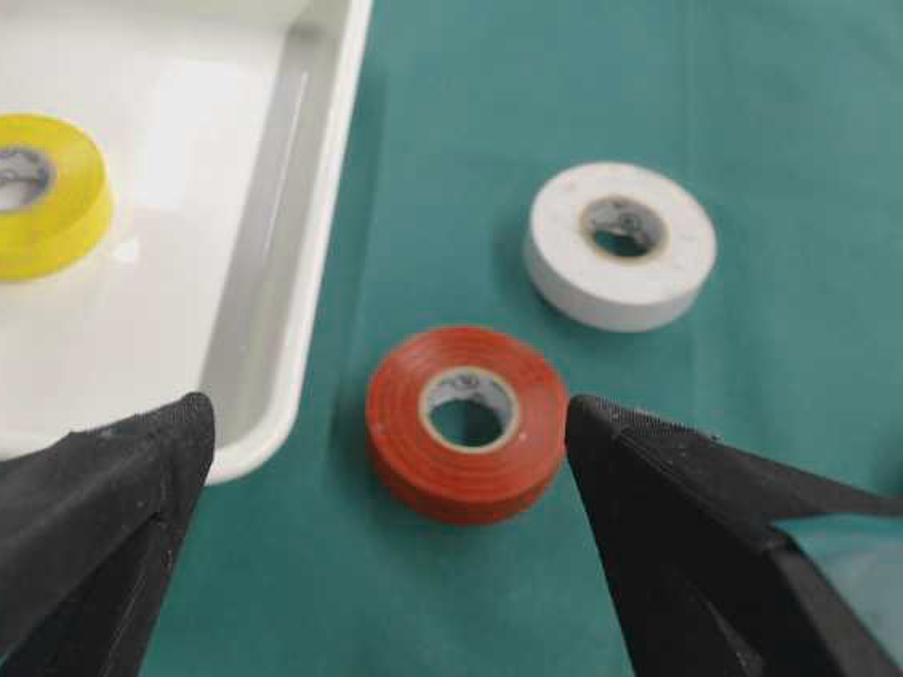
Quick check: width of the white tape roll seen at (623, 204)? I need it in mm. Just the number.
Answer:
74
